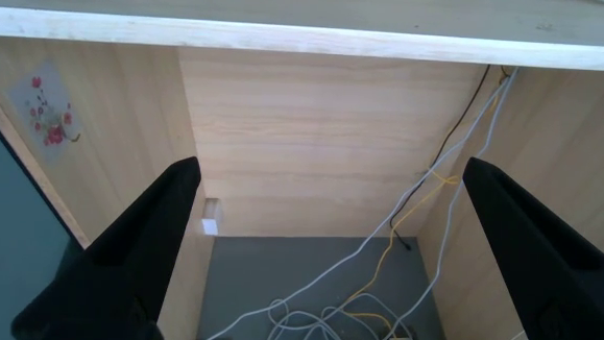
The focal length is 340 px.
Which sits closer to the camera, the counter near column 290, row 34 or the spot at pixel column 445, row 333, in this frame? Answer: counter near column 290, row 34
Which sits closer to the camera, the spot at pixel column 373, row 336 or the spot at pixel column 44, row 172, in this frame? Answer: spot at pixel column 44, row 172
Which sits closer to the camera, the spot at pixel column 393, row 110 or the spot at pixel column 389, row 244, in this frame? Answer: spot at pixel column 393, row 110
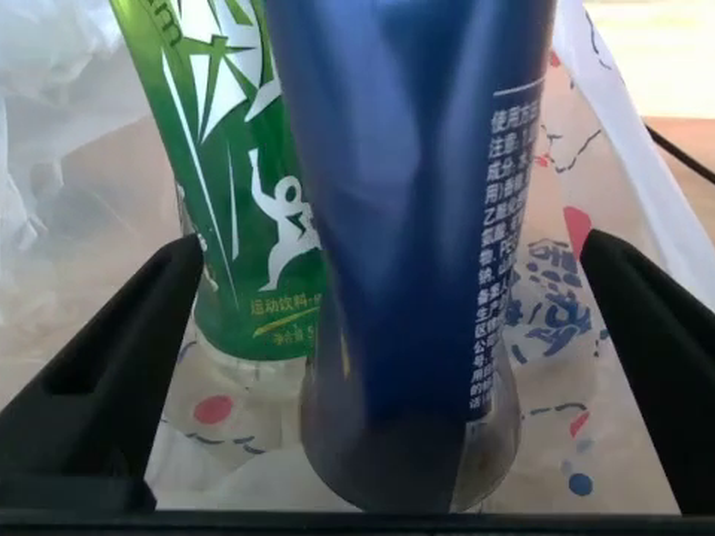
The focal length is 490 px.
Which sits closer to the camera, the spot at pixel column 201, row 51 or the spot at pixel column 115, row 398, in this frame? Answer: spot at pixel column 115, row 398
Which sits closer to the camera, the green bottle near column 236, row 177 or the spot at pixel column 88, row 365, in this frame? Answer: spot at pixel column 88, row 365
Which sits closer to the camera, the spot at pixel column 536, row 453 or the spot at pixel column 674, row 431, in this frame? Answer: spot at pixel column 674, row 431
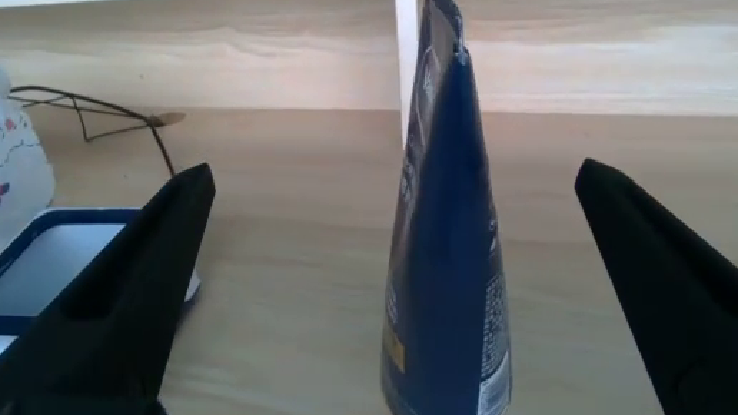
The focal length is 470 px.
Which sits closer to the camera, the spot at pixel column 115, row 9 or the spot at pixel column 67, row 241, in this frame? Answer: spot at pixel column 67, row 241
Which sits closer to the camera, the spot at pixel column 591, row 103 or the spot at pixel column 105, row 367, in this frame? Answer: spot at pixel column 105, row 367
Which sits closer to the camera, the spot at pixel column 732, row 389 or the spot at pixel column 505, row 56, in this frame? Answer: spot at pixel column 732, row 389
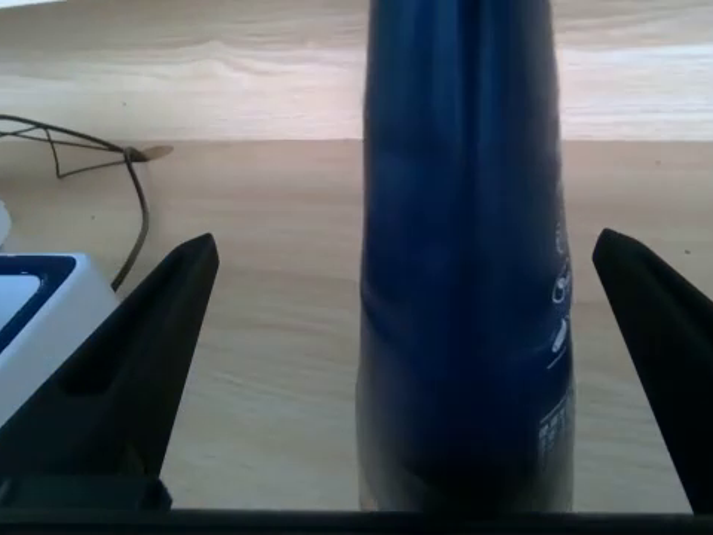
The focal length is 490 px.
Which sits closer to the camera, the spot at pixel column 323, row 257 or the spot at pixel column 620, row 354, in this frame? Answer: spot at pixel column 620, row 354
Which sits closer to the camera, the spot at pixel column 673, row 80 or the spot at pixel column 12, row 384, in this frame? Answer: spot at pixel column 12, row 384
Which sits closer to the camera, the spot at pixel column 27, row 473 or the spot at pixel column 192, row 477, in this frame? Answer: spot at pixel column 27, row 473
